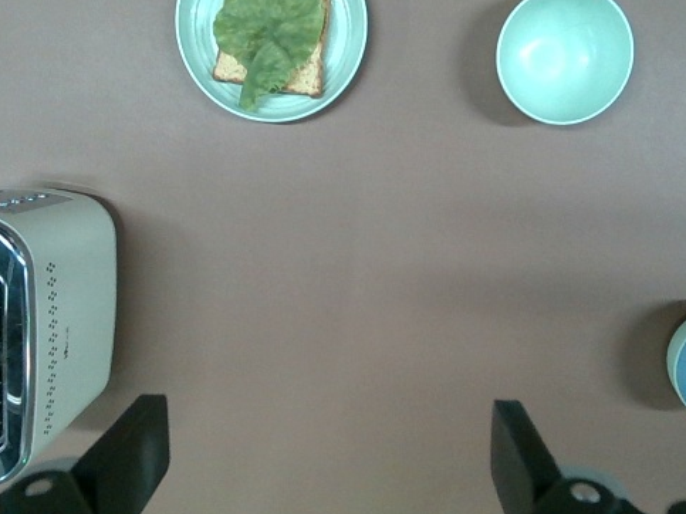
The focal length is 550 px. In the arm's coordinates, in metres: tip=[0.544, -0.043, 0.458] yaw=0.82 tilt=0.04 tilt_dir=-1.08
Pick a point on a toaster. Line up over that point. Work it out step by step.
Toaster: pixel (6, 331)
Going straight down, the gripper lands at: (362, 224)
Offset right in the picture: about -0.303 m
Offset up in the picture: about -0.065 m
Picture right, in the arm's axes = (cos(yaw), sin(yaw)) = (cos(0.82), sin(0.82)) = (0.682, 0.731)
Picture up, in the arm's axes = (-sin(yaw), cos(yaw)) = (-0.731, 0.682)
Move = offset right * picture right + offset up * picture up = -0.303 * (0.682, 0.731) + (-0.065) * (-0.731, 0.682) = (-0.159, -0.266) m
New position = tip + move = (0.544, -0.043) + (-0.159, -0.266) = (0.385, -0.309) m
Distance to move = sqrt((-0.159)^2 + (-0.266)^2) = 0.310 m
Lined up before the move (within 0.02 m)? 0.310 >= 0.02, so no
